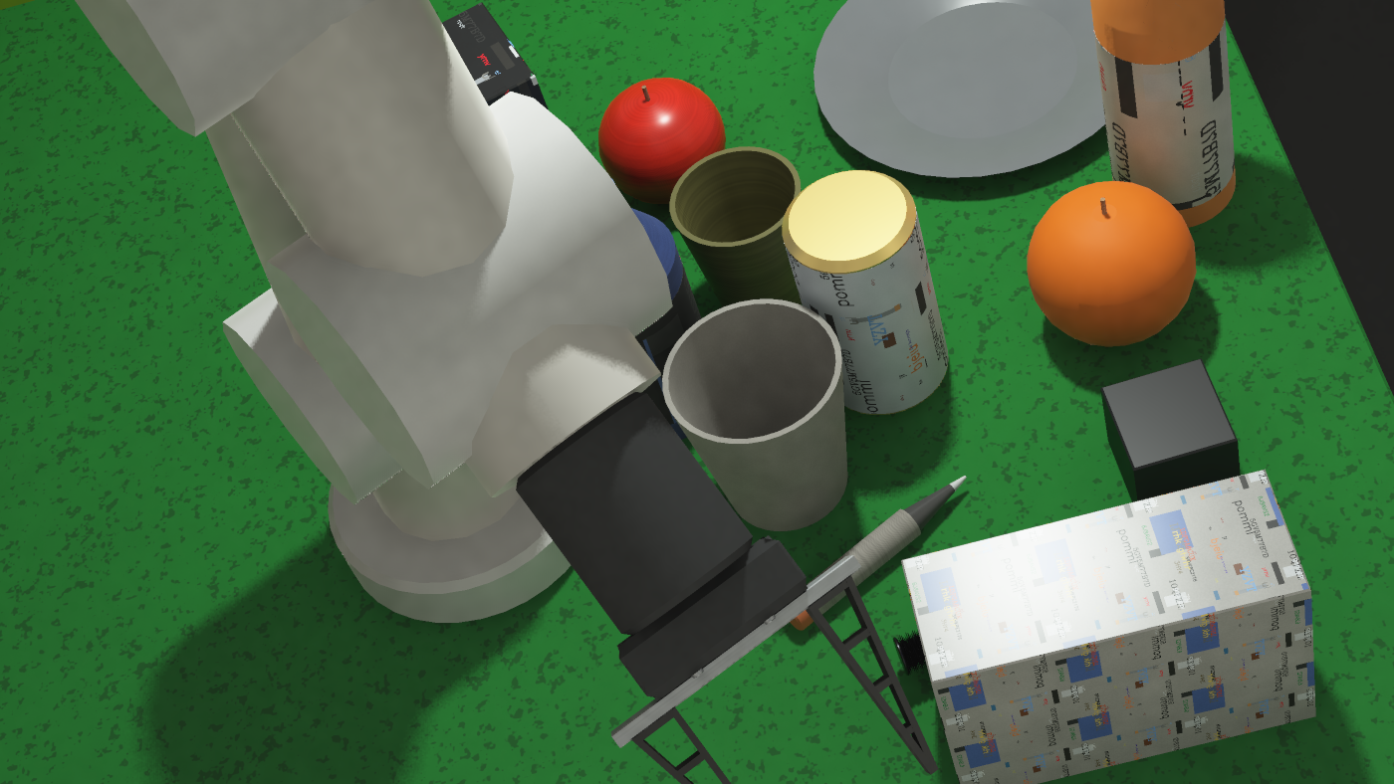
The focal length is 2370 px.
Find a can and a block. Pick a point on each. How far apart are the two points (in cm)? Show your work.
Can: pixel (869, 287), depth: about 113.6 cm
Block: pixel (1169, 431), depth: about 111.8 cm
Gap across the image: about 15.7 cm
Depth gap = 113.6 - 111.8 = 1.8 cm
Straight-line distance = sqrt(gap across the image^2 + depth gap^2) = sqrt(15.7^2 + 1.8^2) = 15.8 cm
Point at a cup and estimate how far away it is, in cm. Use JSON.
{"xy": [739, 212], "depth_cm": 127.7}
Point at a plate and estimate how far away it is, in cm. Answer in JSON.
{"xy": [960, 82], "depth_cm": 134.7}
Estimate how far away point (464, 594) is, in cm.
117.4
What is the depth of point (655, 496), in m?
0.88
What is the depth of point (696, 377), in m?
1.17
